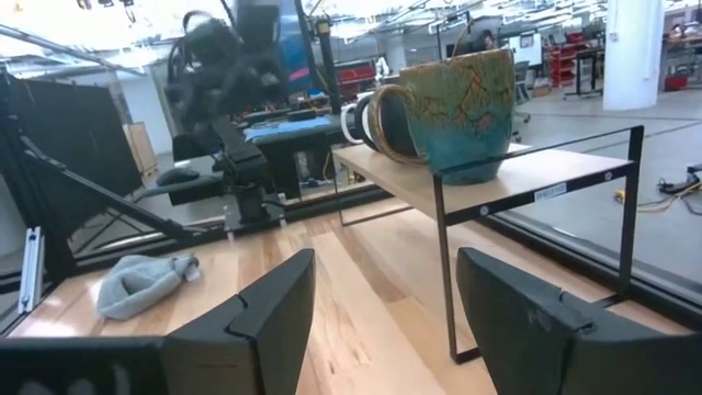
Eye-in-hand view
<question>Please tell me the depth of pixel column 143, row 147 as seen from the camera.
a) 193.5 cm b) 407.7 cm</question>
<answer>b) 407.7 cm</answer>
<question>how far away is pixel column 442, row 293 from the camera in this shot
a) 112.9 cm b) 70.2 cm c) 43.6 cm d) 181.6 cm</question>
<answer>c) 43.6 cm</answer>
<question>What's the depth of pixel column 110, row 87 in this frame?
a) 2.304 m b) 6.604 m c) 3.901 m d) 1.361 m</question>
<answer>c) 3.901 m</answer>
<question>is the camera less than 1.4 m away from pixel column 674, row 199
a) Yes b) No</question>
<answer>b) No</answer>
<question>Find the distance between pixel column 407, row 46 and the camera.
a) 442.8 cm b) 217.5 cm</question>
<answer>a) 442.8 cm</answer>
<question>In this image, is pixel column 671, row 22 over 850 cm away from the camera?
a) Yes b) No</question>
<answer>b) No</answer>
